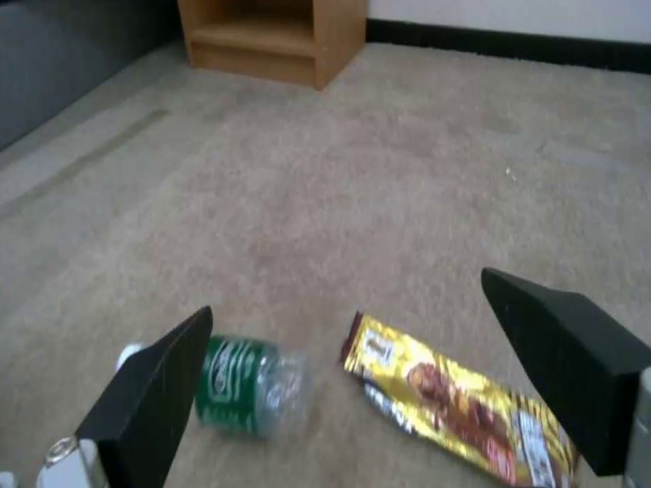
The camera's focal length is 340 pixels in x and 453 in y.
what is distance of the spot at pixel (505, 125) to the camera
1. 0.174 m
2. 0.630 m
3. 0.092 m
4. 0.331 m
2
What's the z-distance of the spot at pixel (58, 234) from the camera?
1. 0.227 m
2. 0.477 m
2
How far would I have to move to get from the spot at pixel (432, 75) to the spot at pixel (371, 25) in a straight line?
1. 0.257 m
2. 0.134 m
1
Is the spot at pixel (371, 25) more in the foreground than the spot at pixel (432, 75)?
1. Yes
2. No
2
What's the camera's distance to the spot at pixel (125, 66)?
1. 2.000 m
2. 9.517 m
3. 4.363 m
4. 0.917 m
4
